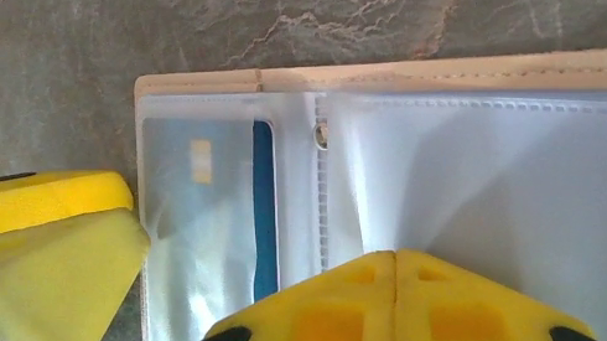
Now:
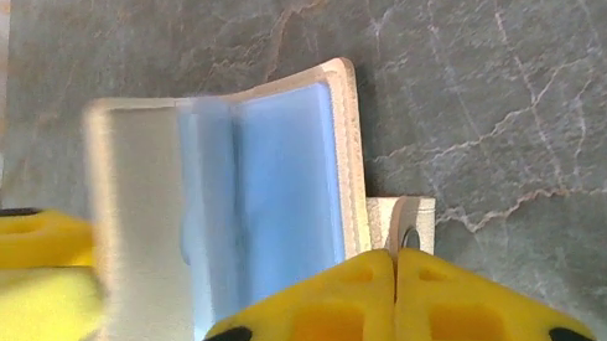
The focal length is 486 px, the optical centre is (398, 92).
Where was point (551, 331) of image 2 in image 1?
on the gripper
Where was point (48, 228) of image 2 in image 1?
moved
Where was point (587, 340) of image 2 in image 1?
on the gripper
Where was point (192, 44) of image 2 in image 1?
out of view
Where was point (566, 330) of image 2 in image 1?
on the gripper
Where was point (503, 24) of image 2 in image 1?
out of view
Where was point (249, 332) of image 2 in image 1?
on the gripper
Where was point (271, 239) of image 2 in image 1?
out of view
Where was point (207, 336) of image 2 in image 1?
on the gripper
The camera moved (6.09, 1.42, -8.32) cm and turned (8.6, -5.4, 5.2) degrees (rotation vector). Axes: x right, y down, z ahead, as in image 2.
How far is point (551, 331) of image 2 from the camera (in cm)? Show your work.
Same point in image 1: it moves with the camera, so can't triangulate
Depth by eye ≈ 6.3 cm
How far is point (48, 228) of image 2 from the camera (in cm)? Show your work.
Same point in image 1: it moved, so can't triangulate
Depth by eye ≈ 14.3 cm
